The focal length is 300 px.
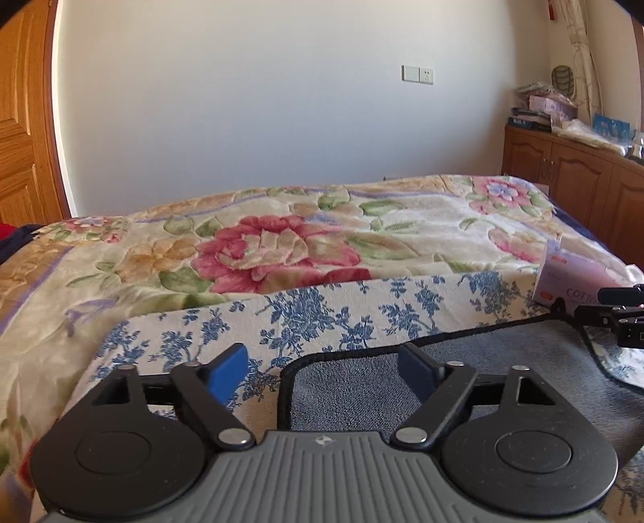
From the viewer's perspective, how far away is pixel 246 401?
20.7 centimetres

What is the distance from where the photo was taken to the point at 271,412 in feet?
0.649

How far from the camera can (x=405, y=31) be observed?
3.470 feet

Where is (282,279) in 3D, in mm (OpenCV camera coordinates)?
(-56, 1, 391)

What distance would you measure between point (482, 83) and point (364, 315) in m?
1.657

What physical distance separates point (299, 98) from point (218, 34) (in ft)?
1.732

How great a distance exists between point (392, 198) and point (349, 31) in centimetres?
106.0

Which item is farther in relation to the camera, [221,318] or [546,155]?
[546,155]

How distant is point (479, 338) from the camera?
0.803 feet

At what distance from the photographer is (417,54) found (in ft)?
3.692

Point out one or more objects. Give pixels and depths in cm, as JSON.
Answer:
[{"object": "bed blanket", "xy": [282, 241], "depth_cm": 49.7}, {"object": "patterned cloth", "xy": [322, 314], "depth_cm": 30.0}, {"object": "towel", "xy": [356, 396], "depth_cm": 19.9}, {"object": "cabinet", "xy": [572, 173], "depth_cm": 95.6}]

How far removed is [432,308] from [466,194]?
51.1cm

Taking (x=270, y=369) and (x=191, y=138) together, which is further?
(x=191, y=138)

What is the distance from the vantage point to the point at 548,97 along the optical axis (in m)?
1.017

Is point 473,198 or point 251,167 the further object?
point 251,167

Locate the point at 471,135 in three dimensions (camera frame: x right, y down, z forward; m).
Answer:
(0.802, -0.789, 1.371)

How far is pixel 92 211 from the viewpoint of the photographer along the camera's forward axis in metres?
1.287

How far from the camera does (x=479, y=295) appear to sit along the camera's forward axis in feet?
1.040
